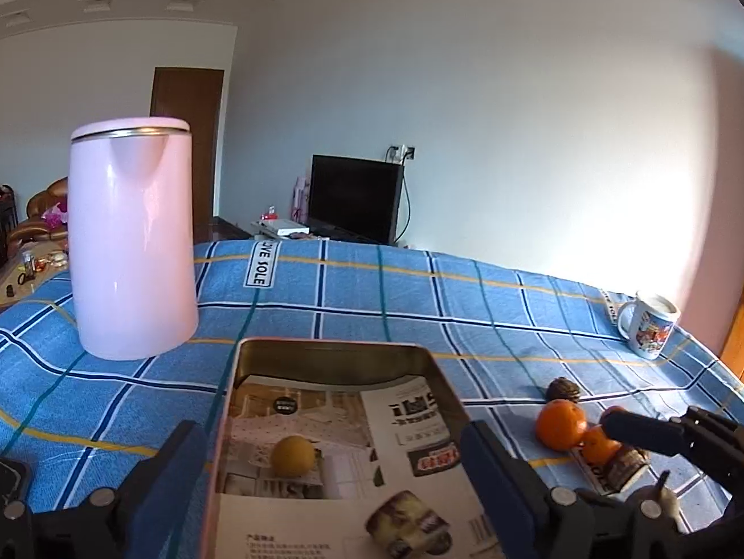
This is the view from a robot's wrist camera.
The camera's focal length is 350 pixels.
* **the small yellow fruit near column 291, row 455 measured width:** 1.1 inches.
